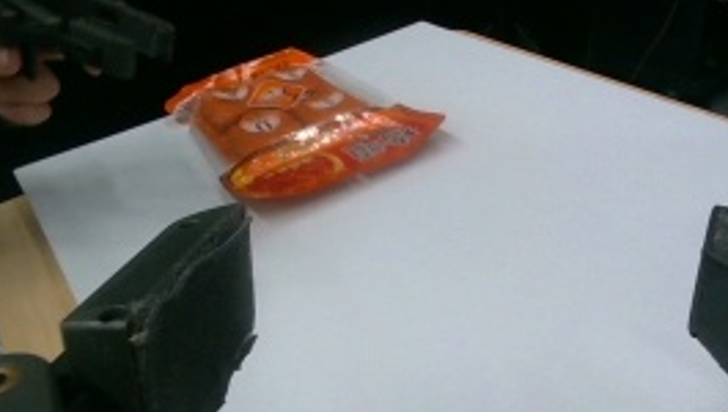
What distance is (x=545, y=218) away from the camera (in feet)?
1.376

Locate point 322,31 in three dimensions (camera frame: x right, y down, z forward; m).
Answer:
(-0.094, -0.412, 1.428)

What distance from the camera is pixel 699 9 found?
1.462 meters

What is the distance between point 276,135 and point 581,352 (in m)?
0.327

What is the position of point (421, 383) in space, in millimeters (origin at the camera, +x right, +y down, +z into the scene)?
(32, 96, 321)

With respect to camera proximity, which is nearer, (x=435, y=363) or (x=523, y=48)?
(x=435, y=363)

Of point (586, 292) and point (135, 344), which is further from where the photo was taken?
point (586, 292)

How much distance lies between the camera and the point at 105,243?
18.67 inches

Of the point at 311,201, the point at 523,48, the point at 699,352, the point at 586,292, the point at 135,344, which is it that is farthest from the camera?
the point at 523,48

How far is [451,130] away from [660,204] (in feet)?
0.644

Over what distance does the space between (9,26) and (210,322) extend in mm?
356

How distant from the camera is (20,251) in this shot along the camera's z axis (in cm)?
49.9

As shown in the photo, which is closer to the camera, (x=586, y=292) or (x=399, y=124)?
(x=586, y=292)

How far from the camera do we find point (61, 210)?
1.719 feet

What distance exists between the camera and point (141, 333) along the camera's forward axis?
0.214ft

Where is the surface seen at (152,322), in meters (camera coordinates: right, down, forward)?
(-0.023, 0.013, 0.067)

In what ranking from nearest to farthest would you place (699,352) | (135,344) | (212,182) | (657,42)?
(135,344), (699,352), (212,182), (657,42)

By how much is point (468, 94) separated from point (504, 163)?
13.4 cm

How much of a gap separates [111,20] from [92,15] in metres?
0.013

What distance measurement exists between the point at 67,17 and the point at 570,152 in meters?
0.381

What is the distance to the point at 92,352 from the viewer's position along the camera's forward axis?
0.065 meters

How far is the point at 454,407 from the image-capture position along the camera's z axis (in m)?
0.305

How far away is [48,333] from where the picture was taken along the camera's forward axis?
1.355 ft
